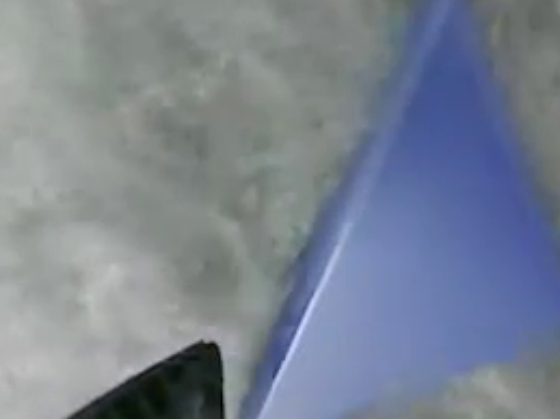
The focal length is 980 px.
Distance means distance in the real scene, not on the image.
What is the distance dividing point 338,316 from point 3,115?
0.160 feet

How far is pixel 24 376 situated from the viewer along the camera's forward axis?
0.136 meters

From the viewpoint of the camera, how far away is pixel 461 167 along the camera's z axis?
0.118 m

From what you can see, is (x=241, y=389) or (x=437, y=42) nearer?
(x=437, y=42)

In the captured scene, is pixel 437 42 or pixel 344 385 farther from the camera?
pixel 344 385

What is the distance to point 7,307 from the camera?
0.131 meters

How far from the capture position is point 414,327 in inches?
5.02

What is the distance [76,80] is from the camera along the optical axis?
0.116 meters

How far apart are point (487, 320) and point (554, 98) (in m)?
0.030

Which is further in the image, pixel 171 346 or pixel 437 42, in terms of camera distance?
pixel 171 346

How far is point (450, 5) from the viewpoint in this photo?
0.360ft

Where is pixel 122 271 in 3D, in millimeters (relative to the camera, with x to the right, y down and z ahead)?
(-21, 8, 128)

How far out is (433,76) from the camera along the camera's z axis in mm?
113

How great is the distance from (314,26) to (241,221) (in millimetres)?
27

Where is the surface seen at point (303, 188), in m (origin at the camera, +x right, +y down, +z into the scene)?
(0.003, -0.003, 0.121)

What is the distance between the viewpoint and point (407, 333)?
128mm

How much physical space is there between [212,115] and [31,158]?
23 millimetres

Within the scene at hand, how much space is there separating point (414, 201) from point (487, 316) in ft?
0.063

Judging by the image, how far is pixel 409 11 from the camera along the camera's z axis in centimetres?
11.1

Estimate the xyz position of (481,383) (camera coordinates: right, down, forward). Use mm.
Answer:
(27, 24, 134)
